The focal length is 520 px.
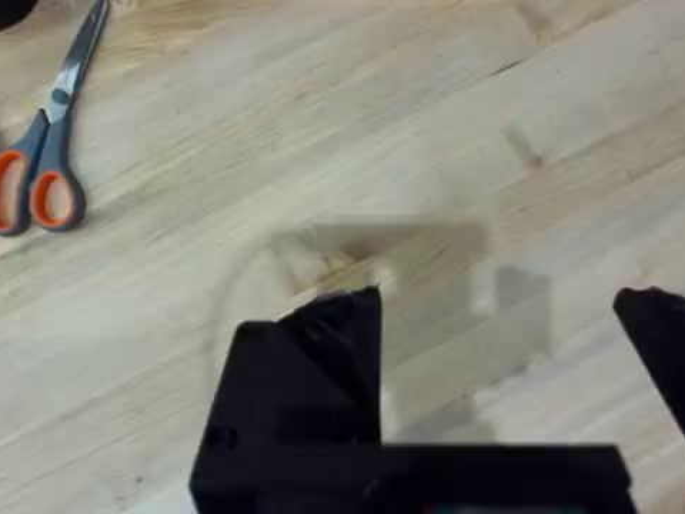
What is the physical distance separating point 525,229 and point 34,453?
0.440 meters

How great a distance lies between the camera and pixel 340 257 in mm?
434

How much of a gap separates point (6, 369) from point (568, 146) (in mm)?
499

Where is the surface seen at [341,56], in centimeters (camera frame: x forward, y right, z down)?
(44.3, 0.0, -17.0)

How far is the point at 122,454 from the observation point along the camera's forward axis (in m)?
0.433

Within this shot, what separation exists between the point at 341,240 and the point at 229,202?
99 millimetres

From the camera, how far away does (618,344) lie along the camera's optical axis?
42.1cm

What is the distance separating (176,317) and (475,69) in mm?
326

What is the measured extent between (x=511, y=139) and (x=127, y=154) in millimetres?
321

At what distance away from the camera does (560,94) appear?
17.07 inches

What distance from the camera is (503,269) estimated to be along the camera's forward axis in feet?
1.405

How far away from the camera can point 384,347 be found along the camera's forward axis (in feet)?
1.407

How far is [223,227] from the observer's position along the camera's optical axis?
43.9 centimetres

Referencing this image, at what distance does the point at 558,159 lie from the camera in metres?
0.431

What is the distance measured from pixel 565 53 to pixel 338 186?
0.226 meters

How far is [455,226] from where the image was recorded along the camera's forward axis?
432 mm

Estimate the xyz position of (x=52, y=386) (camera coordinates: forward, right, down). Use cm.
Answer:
(43.8, -23.4, 10.5)

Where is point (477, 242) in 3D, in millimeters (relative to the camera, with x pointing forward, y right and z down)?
(430, 114, -13)
